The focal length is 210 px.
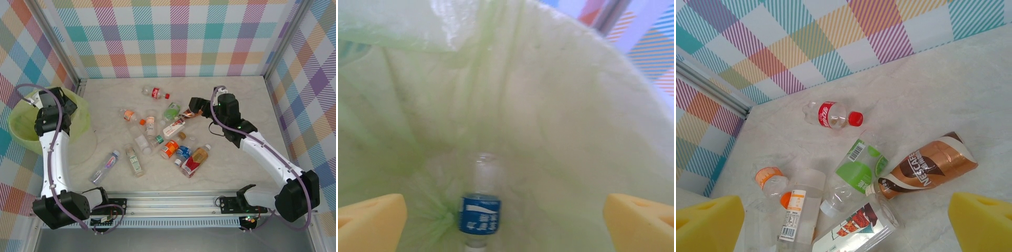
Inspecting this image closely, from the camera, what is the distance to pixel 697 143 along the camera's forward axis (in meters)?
0.70

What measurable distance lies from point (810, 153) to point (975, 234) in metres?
0.44

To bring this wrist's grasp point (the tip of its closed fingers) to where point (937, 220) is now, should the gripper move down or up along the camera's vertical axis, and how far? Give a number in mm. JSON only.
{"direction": "down", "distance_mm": 98}

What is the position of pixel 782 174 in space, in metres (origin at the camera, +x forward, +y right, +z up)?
(0.471, -0.136, -0.110)

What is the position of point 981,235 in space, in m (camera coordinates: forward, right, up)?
(0.073, 0.050, -0.039)

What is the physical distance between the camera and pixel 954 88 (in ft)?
1.25

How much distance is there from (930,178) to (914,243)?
0.10m

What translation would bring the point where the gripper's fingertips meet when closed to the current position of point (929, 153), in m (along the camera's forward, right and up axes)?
(0.192, 0.119, -0.001)

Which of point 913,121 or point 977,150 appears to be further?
point 913,121

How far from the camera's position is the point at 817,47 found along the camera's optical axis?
21.10 inches

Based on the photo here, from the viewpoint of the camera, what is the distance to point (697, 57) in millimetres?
646

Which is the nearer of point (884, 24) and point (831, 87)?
point (884, 24)

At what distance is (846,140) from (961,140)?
239mm

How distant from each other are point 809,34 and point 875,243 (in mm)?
467

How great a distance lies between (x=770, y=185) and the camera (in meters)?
0.43

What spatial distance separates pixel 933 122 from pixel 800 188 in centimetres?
26.9

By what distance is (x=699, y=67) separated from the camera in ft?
2.25

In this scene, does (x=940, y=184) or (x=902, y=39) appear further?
(x=902, y=39)

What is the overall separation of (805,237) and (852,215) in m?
0.11

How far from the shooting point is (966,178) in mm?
298

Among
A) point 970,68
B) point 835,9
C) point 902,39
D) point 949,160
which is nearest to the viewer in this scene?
point 949,160

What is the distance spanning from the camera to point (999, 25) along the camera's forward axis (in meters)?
0.41

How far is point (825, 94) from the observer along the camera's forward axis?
587 millimetres

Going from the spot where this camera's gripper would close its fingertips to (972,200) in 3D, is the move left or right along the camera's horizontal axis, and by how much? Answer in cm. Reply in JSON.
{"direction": "right", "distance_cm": 4.9}

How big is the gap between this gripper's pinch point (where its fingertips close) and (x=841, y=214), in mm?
286

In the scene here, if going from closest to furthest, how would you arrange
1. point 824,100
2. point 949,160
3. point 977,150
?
point 949,160, point 977,150, point 824,100

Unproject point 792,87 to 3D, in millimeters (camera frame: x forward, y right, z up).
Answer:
(689, -163, 131)
